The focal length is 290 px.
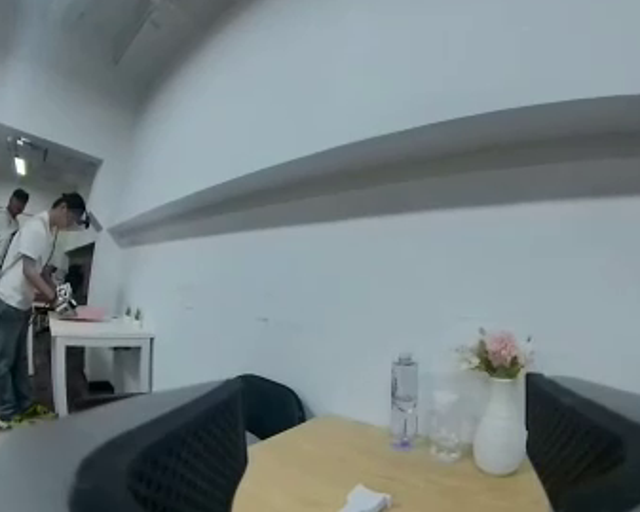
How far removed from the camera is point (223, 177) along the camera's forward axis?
1.099 metres

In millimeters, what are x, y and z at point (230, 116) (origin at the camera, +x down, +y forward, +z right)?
(-600, 1186, -407)

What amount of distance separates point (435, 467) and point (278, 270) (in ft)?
2.559

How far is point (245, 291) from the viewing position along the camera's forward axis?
1.156 meters

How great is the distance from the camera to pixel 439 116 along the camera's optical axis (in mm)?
551

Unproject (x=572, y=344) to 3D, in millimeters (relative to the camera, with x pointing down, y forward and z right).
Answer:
(197, 443, 517)

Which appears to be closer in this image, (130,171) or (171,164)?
(171,164)

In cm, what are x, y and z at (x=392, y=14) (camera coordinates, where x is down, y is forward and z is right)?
(-75.4, 70.2, 18.9)

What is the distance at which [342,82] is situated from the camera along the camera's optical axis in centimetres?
77.2

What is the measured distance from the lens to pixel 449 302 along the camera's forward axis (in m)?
0.640

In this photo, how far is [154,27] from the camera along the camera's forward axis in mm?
1990

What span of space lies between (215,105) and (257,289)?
37.15 inches

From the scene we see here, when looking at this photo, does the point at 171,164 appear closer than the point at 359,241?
No

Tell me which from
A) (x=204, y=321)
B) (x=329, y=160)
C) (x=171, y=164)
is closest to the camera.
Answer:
(x=329, y=160)

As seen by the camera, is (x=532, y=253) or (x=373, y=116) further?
(x=373, y=116)

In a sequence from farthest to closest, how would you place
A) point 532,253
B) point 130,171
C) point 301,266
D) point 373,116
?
point 130,171 > point 301,266 > point 373,116 > point 532,253

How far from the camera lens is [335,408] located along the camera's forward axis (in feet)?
2.647

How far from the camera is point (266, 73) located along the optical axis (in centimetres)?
107.6

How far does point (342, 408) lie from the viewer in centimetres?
79.0

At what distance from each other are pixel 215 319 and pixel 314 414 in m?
0.643

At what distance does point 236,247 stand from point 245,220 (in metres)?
0.121

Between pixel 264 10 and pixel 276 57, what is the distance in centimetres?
59.4

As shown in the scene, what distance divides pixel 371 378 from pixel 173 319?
1.247 meters
